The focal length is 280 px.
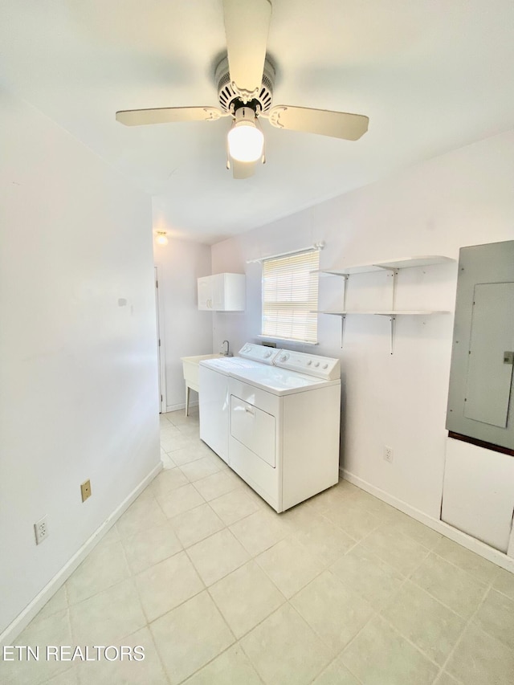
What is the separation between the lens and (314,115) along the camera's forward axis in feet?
3.31

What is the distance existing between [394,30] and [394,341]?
1.59 m

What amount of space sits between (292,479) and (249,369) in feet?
3.21

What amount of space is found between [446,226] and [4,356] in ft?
7.99

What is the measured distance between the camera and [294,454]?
1.99 metres

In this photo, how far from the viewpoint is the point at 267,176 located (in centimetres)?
195

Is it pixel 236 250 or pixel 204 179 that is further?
pixel 236 250

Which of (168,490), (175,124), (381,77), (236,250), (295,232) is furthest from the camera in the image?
(236,250)

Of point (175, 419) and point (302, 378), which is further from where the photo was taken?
point (175, 419)

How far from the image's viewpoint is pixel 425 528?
1.86m

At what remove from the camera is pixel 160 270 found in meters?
3.71

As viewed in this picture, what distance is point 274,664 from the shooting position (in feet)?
3.74

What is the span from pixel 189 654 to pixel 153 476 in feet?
4.47

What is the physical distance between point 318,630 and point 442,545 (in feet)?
3.24

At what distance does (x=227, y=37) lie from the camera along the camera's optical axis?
29.6 inches

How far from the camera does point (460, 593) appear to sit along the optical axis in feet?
4.71

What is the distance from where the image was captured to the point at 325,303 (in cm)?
248

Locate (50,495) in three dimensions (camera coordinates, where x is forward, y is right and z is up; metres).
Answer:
(1.41, -1.05, -0.78)

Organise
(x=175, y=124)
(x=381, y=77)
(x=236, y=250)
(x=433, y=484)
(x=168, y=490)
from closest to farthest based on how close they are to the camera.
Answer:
(x=381, y=77)
(x=175, y=124)
(x=433, y=484)
(x=168, y=490)
(x=236, y=250)

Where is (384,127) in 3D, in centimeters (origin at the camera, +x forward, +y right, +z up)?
(142, 65, 110)

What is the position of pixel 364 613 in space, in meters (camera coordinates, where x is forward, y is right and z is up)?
(1.34, 0.52, -1.31)

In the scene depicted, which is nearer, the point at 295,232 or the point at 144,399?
the point at 144,399

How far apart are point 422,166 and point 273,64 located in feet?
4.02
